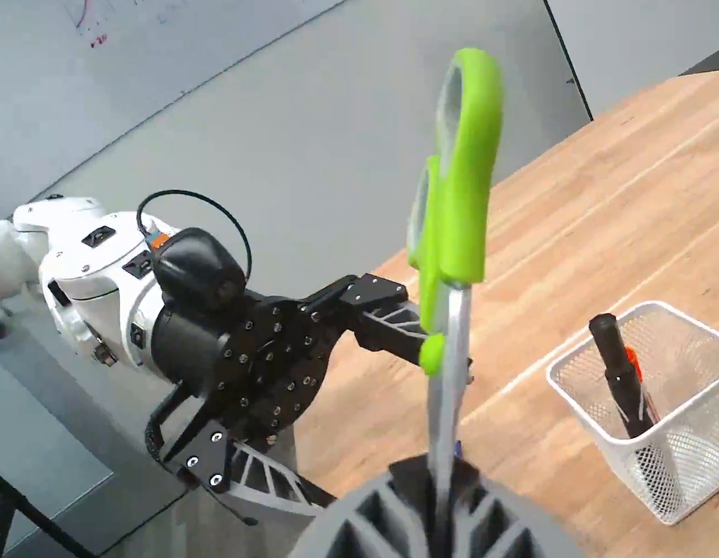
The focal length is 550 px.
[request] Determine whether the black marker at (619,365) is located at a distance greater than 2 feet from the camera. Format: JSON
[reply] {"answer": false}
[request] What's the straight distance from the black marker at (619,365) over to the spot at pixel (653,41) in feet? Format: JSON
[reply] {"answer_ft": 8}
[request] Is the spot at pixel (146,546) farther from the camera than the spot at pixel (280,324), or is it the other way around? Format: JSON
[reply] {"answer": "spot at pixel (146,546)"}
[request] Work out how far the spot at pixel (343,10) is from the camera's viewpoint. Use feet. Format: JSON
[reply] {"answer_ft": 7}
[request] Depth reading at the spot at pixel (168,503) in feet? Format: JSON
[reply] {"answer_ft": 7}
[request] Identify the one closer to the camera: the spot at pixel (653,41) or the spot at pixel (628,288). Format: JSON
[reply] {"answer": "spot at pixel (628,288)"}
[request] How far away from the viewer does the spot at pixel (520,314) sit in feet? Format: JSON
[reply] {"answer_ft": 2}
